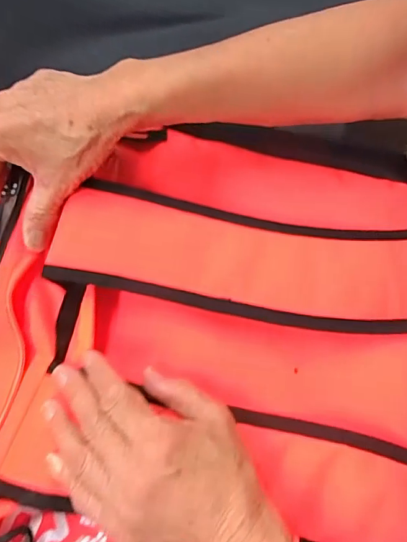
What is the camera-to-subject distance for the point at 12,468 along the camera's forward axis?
0.29 m

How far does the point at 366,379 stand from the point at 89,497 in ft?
0.64

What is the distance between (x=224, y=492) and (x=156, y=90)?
25.1 centimetres

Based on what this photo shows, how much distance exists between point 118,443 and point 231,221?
0.17 metres

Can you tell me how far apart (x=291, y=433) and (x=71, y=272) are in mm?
189

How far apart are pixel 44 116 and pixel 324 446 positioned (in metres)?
0.29

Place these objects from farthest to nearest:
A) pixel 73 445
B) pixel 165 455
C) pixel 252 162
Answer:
pixel 252 162, pixel 73 445, pixel 165 455

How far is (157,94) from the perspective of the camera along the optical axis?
0.27m

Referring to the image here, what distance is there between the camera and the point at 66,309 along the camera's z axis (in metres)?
0.34

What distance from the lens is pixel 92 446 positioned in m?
0.27

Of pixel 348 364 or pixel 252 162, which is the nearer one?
pixel 348 364

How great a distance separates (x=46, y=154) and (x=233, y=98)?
13.3cm

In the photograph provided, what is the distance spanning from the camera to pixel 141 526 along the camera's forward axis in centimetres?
24.8

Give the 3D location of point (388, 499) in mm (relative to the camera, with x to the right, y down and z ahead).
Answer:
(123, 145, 275)

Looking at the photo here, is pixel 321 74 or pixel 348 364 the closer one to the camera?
pixel 321 74

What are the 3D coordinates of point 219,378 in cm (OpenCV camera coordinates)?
(1.5, 7.5, 31.3)

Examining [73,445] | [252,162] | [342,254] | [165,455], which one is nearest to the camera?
[165,455]

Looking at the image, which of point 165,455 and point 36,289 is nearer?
point 165,455

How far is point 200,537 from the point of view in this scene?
9.87 inches

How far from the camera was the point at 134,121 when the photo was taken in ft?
0.91

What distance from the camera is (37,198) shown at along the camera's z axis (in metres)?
0.31

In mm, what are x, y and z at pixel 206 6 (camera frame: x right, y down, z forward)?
(6, -313, 455)

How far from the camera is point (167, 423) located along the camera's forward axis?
0.838ft
